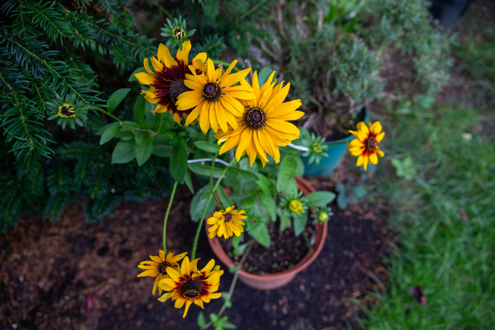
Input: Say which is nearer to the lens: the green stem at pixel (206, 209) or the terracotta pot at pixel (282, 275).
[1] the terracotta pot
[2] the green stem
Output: 2
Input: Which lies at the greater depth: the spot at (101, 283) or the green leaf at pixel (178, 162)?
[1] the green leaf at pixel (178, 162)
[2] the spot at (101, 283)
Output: 2
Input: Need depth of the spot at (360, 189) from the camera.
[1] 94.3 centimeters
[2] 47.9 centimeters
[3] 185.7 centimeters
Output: 1
